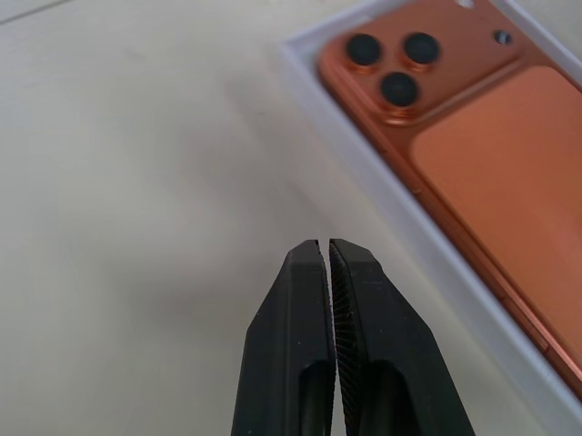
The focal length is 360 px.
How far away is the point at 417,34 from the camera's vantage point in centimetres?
13.1

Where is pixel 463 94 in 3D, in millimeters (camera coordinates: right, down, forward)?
(62, -45, 127)

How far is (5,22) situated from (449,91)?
19.1cm

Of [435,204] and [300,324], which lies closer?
[300,324]

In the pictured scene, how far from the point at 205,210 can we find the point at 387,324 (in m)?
0.083

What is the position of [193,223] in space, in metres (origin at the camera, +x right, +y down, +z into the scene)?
(-0.034, 0.001, 0.124)

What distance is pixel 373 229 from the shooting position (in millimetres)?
132

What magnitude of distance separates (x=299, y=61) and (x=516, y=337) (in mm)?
124

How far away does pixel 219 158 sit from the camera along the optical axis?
0.136 metres

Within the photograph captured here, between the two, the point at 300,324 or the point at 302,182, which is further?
the point at 302,182

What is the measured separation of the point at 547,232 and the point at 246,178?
0.332 ft

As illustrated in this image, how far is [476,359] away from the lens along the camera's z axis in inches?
4.62

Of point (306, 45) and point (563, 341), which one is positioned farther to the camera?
point (306, 45)

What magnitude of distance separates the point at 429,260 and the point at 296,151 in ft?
0.209

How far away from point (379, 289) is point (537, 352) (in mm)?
72

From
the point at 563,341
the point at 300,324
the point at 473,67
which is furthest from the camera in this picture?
the point at 473,67

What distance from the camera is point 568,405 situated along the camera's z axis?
0.335ft

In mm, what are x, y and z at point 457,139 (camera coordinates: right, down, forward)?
(57, -28, 121)

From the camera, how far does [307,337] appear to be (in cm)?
6.1

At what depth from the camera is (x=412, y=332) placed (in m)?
0.063

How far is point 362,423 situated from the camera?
6.2 centimetres

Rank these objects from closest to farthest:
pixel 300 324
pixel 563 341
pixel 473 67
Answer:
pixel 300 324 < pixel 563 341 < pixel 473 67

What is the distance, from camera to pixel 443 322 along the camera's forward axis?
0.396ft
